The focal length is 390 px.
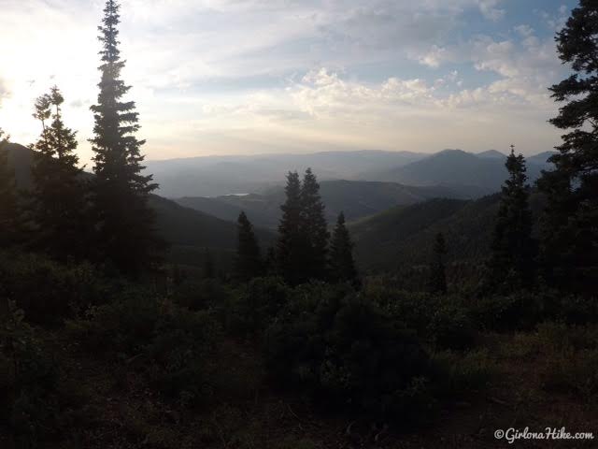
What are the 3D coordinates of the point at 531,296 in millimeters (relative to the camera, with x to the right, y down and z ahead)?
(6643, 2045, 11211)

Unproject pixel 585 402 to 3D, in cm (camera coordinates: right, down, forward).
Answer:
(445, 277, 609)

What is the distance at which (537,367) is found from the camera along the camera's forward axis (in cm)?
760

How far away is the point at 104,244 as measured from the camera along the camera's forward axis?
20453 mm

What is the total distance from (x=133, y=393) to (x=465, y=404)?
17.3 feet

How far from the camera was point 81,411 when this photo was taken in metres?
5.13

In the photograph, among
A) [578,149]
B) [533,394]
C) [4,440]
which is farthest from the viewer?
[578,149]

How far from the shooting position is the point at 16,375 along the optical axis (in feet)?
16.7

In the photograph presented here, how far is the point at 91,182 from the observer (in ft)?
66.5

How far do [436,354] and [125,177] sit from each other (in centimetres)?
1844

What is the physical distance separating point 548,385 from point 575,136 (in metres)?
13.0

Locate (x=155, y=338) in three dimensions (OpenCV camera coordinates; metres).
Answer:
(-2.62, 2.08, 7.16)

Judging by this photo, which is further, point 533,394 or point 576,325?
point 576,325

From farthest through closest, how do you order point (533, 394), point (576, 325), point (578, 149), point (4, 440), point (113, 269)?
point (578, 149) > point (113, 269) > point (576, 325) > point (533, 394) > point (4, 440)

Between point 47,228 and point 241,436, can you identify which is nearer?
point 241,436

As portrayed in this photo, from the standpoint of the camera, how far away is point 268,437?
5473mm

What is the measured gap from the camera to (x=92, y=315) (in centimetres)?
842

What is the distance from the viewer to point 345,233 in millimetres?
42312

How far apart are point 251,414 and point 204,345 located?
1.98m

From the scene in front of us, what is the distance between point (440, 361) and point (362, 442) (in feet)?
7.17

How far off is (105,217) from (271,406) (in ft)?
57.1

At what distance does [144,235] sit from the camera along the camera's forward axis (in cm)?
2125
